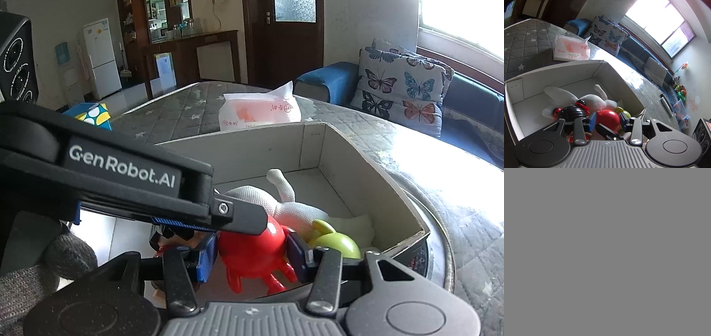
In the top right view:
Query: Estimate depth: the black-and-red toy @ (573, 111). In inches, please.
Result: 5.6 in, roughly.
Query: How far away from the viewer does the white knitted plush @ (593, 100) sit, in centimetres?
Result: It's about 18.6 cm away.
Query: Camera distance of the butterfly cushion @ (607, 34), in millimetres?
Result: Roughly 1329 mm.
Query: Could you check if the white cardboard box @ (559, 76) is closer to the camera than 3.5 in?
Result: No
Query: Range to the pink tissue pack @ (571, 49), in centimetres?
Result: Roughly 25.1 cm.
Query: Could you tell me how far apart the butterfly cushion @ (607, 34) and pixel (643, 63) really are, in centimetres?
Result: Around 98.3 cm.
